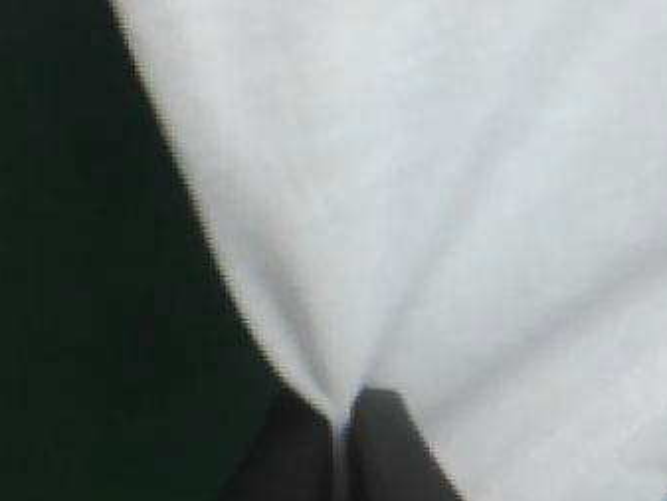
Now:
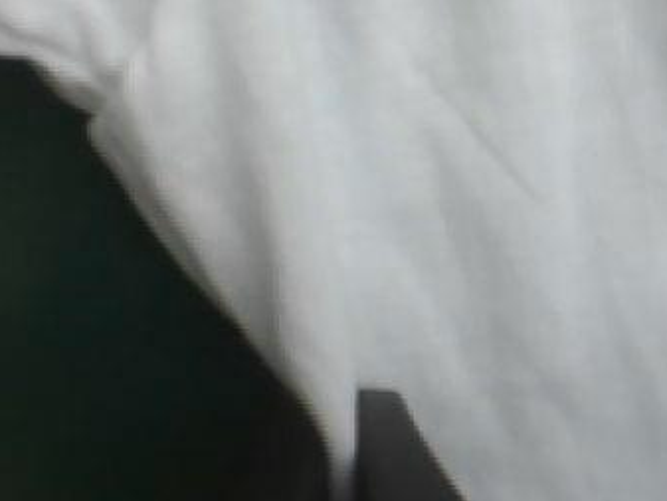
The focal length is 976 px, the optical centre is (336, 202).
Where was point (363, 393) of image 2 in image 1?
moved
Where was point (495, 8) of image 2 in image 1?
out of view
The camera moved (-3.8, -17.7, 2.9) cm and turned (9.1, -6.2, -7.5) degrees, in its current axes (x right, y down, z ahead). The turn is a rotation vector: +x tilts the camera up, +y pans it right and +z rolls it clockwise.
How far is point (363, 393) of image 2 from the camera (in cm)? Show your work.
Match in image 1: it moved, so can't triangulate
Depth by eye ≈ 11.2 cm
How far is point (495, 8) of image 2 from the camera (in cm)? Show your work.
Match in image 1: out of view, so can't triangulate
Depth by eye ≈ 10.8 cm
